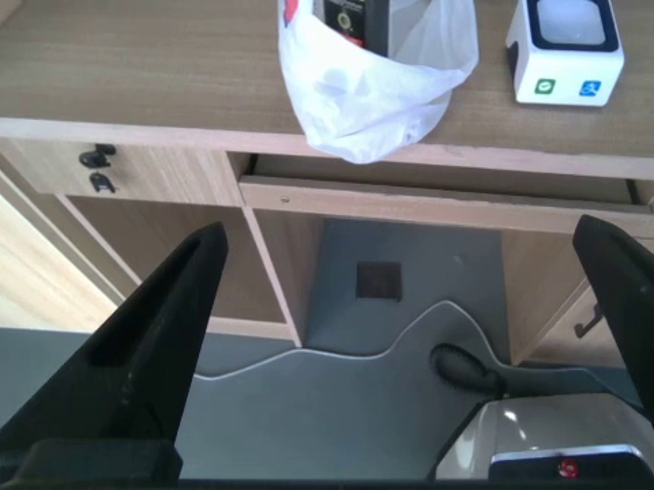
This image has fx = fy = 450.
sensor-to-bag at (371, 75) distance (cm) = 37.5
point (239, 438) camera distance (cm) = 97.4
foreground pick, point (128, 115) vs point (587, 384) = point (128, 115)
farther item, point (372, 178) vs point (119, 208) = point (119, 208)
